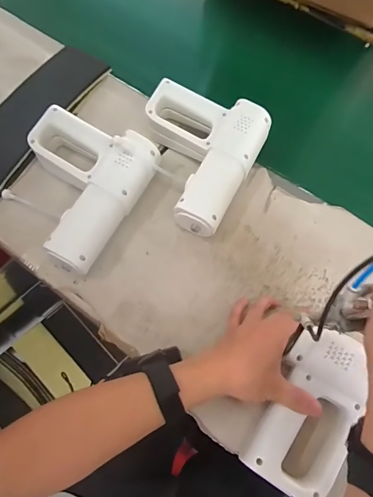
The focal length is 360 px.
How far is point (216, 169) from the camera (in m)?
0.507
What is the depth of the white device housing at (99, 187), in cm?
51.4
